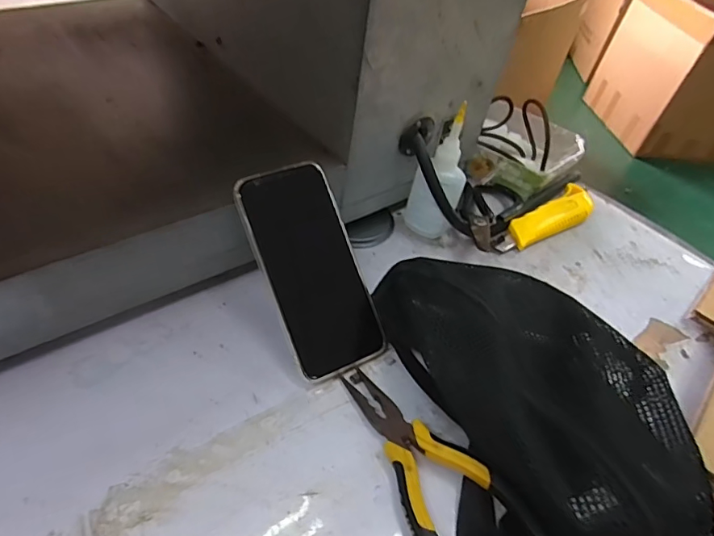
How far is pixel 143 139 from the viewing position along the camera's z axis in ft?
1.337

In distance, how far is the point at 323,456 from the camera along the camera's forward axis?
0.318 m

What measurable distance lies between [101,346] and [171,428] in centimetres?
9.5

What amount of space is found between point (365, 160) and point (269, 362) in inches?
7.72

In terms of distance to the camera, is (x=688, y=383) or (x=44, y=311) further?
(x=688, y=383)

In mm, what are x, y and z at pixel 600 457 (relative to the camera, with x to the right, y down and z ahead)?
(135, 106, 277)

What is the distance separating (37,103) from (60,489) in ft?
1.181

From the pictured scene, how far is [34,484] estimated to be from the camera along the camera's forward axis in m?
0.277

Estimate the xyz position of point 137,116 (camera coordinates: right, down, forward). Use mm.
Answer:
(-213, -147, 431)

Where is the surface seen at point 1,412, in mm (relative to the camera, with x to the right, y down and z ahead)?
(-251, 102, 304)

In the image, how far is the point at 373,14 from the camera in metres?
0.323

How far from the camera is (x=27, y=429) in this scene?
29.9cm

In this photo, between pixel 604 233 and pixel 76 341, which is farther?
pixel 604 233

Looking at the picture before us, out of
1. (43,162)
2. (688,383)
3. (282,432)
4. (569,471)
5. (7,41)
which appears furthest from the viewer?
(7,41)

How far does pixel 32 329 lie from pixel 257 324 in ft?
0.537

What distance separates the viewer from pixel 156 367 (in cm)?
34.5

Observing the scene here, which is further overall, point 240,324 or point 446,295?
point 240,324

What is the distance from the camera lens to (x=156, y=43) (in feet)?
1.812

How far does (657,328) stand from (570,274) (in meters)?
0.083

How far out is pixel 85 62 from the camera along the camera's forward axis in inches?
19.78

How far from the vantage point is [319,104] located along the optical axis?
0.410 meters

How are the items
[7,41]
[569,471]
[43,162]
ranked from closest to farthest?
[569,471]
[43,162]
[7,41]

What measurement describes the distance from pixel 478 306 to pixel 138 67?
457 millimetres
